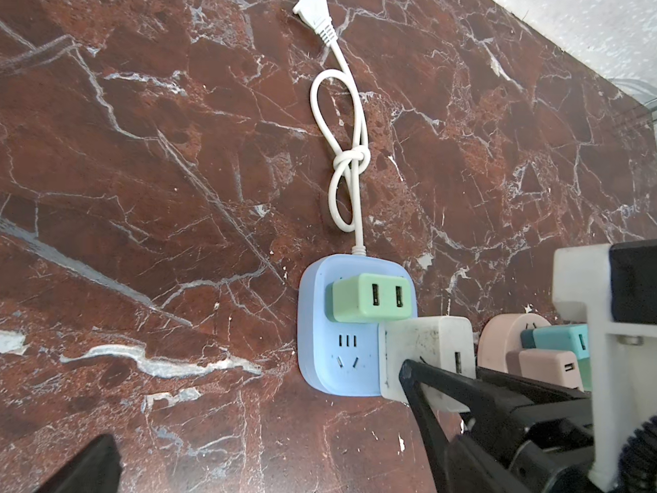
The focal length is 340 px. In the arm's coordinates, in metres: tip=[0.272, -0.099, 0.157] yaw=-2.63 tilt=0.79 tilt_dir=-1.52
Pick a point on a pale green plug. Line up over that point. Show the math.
Pale green plug: pixel (370, 297)
Where the gripper would land: (191, 394)
Offset right in the picture ≈ 0.100 m
Offset up in the picture ≈ 0.057 m
Picture right, in the arm's axes = (cos(yaw), sin(yaw)) = (cos(-2.63), sin(-2.63)) = (-0.872, -0.490)
Picture up, in the arm's axes = (-sin(yaw), cos(yaw)) = (0.490, -0.872)
Move = offset right × picture right + offset up × picture up = 0.100 × (-0.872, -0.490) + 0.057 × (0.490, -0.872) = (-0.059, -0.099) m
Target = tip + move = (0.272, -0.099) + (-0.059, -0.099) = (0.213, -0.198) m
Length of the move = √((-0.059)² + (-0.099)²) = 0.115 m
Lined up to begin with (within 0.02 m)? 0.115 ≥ 0.02, so no
